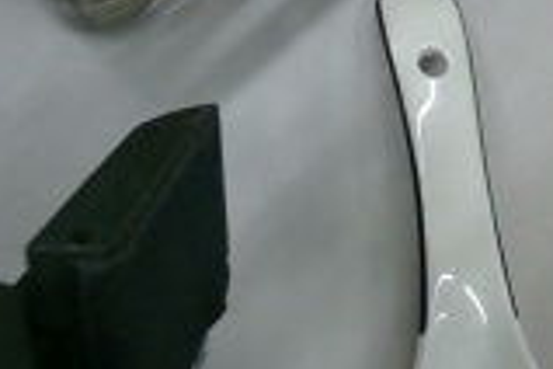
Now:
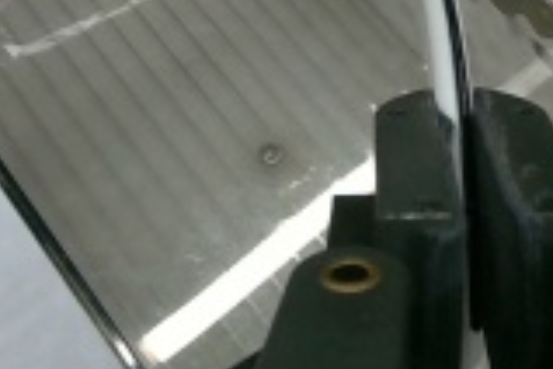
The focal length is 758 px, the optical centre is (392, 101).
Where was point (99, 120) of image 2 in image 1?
out of view
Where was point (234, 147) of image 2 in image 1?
out of view
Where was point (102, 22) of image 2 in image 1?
out of view
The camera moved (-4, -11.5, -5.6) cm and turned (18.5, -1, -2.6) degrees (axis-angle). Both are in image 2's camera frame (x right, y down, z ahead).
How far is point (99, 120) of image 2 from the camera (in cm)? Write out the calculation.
Same point in image 1: out of view, so can't triangulate
Depth ≈ 26.2 cm
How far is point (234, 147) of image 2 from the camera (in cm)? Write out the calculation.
Same point in image 1: out of view, so can't triangulate
Depth ≈ 26.6 cm
